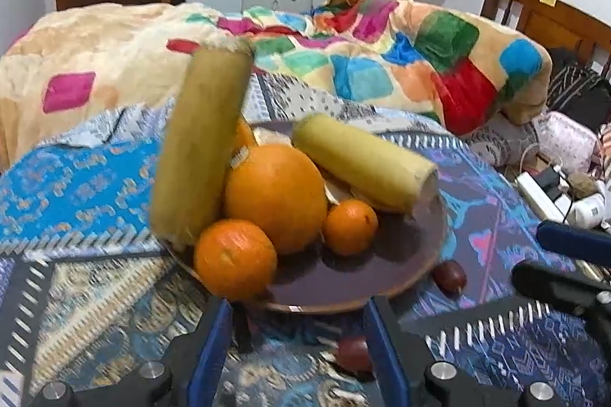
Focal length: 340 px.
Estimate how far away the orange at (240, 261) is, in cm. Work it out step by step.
Actual span ~ 3.7 cm
Endpoints: (195, 247), (274, 272)
Span in pixels = sqrt((274 - 195)**2 + (272 - 247)**2) = 83 px
Depth = focal length * actual span / span in pixels = 340 * 3.7 / 83 = 15.2 cm
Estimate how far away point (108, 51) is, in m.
0.511
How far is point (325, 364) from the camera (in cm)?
16.1
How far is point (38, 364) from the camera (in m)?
0.134
